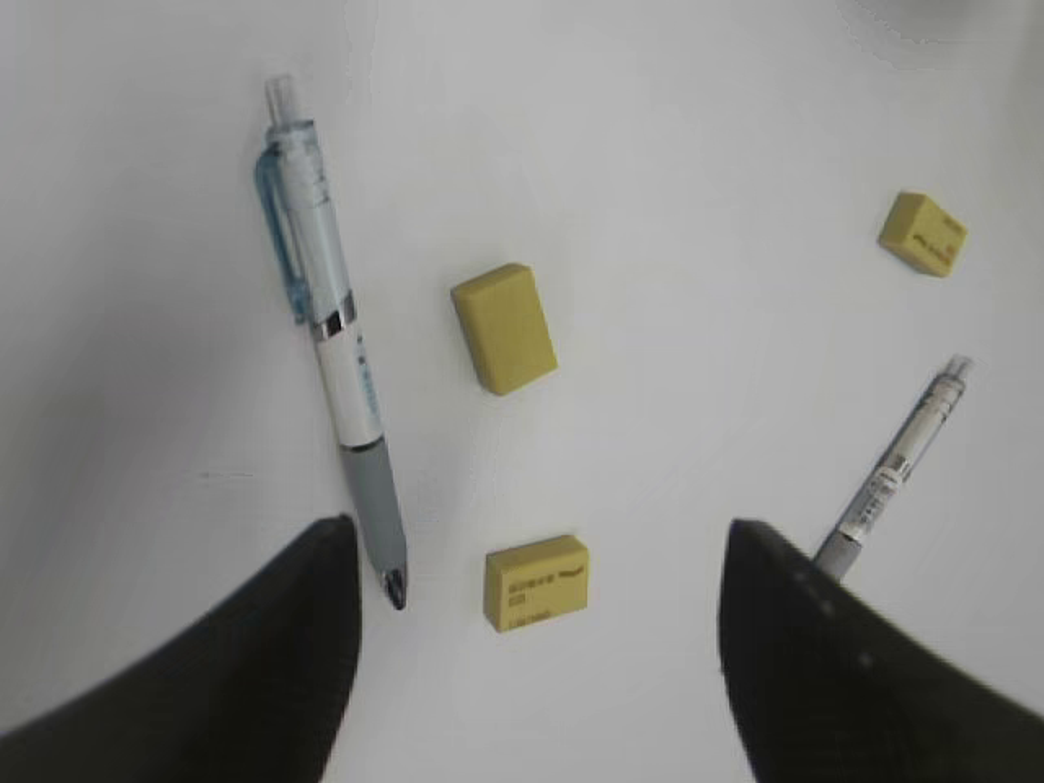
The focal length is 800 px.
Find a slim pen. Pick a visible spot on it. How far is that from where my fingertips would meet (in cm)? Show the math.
Where the fingertips would meet: pixel (537, 574), depth ≈ 12.0 cm
Slim pen: pixel (335, 359), depth ≈ 20.5 cm
Forward = object depth − fingertip depth = 20.5 − 12.0 = 8.5 cm
Right of the fingertips ≈ -5.0 cm
Down from the fingertips ≈ -3.3 cm
Straight-line distance = √(forward² + right² + down²) = √(8.5² + (-5.0)² + (-3.3)²) = 10.4 cm
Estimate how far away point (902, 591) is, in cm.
37.0
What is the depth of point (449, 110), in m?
0.210
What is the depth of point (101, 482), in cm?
19.1
